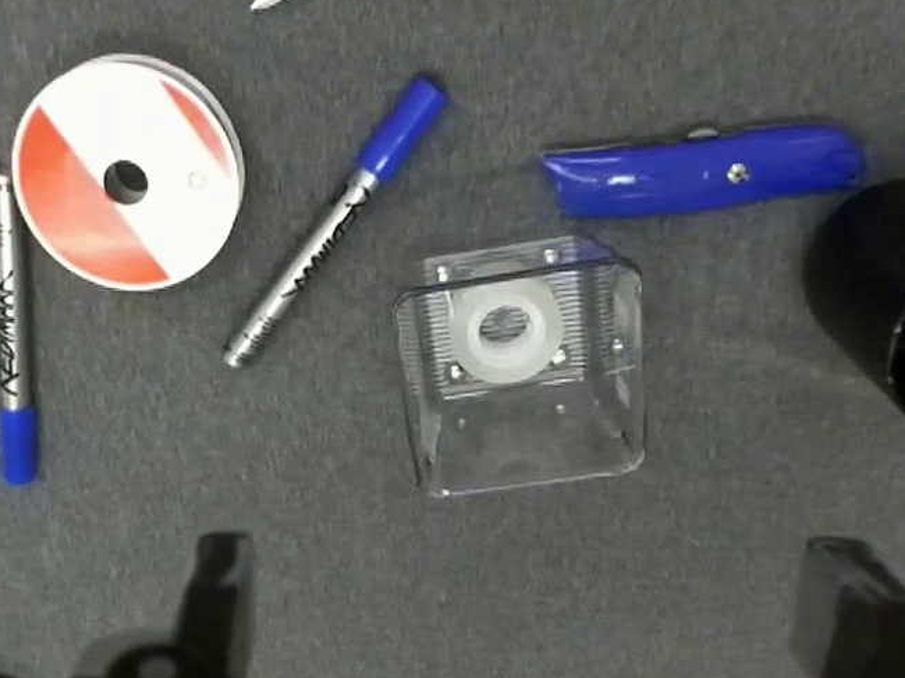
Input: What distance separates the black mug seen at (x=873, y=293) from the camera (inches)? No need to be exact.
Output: Depth: 17 inches.
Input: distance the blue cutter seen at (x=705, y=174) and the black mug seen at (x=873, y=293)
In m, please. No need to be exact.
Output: Around 0.09 metres.
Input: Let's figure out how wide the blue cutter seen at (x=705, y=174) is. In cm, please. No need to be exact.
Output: That'd be about 4 centimetres.
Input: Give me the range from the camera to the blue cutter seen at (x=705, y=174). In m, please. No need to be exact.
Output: The depth is 0.46 metres.
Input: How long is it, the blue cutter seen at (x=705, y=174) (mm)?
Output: Looks like 134 millimetres.
